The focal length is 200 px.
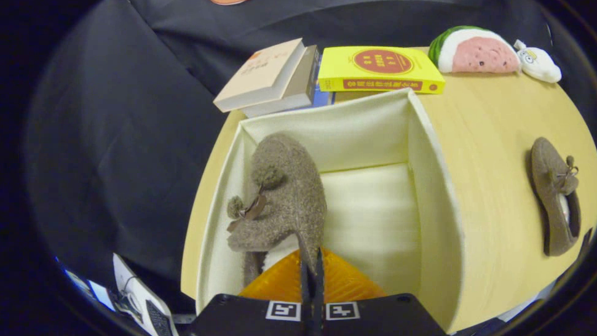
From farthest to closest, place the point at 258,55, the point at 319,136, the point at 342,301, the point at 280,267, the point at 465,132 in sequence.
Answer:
1. the point at 258,55
2. the point at 465,132
3. the point at 319,136
4. the point at 280,267
5. the point at 342,301

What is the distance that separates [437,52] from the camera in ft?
0.984

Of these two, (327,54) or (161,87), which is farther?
(161,87)

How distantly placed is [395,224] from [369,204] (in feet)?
0.159

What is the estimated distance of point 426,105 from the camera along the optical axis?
0.317 metres

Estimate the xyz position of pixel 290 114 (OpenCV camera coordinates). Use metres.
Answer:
(-0.009, -0.060, 0.191)

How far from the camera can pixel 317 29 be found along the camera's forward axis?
0.531m

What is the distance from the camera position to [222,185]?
0.179m

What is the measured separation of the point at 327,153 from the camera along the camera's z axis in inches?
9.55

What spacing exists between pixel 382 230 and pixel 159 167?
31.07 inches

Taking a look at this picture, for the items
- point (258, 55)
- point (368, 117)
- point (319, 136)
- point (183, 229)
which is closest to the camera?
point (368, 117)

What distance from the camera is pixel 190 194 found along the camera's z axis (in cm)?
76.5

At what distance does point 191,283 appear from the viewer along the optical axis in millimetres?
273

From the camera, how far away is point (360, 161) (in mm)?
256

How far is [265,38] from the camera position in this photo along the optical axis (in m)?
0.576

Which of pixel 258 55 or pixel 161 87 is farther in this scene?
pixel 161 87

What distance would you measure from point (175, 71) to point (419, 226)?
0.979m

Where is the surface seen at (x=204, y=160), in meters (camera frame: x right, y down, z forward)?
(-0.426, -0.033, 0.817)

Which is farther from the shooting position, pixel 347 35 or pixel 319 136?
pixel 347 35

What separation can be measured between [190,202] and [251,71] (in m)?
0.656

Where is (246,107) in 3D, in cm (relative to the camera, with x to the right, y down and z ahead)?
(-11.6, -14.9, 40.3)

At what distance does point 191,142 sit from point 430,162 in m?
0.853

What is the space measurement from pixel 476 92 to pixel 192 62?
1020 millimetres
